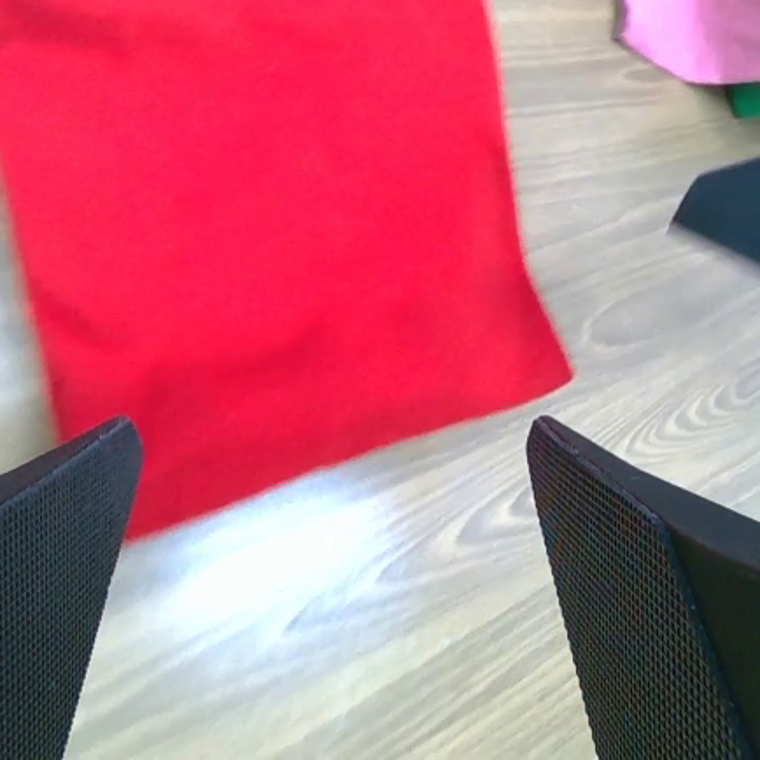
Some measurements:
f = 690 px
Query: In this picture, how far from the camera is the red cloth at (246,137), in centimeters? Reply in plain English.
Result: I'd estimate 25.7 cm.
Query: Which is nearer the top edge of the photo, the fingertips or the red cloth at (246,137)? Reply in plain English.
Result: The red cloth at (246,137) is closer to the top edge than the fingertips.
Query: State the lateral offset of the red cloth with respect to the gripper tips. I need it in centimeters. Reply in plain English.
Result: 3.6 cm to the left or so.
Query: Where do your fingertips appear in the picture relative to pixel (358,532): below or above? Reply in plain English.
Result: The fingertips appear above pixel (358,532) in the picture.
